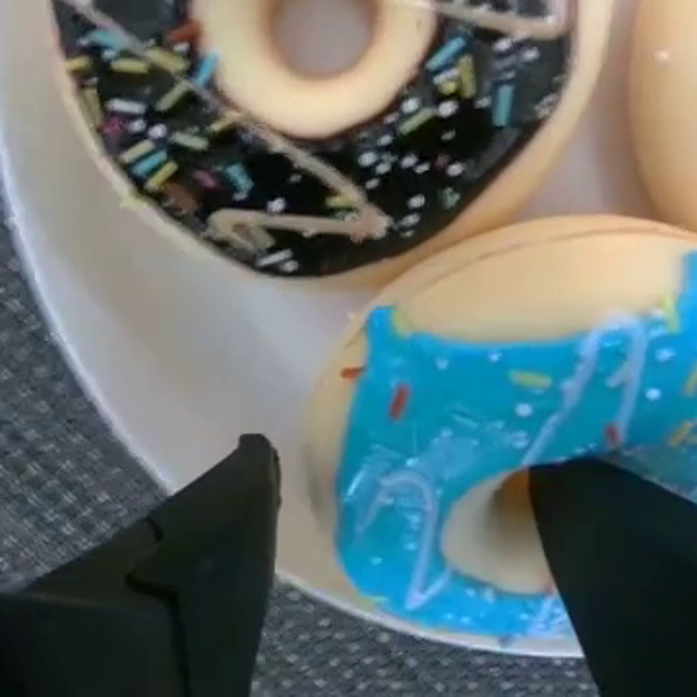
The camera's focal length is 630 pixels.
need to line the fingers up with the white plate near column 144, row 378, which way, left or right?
left
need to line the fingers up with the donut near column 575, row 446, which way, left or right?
right
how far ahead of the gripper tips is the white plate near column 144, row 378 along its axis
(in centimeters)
roughly 1.3 centimeters
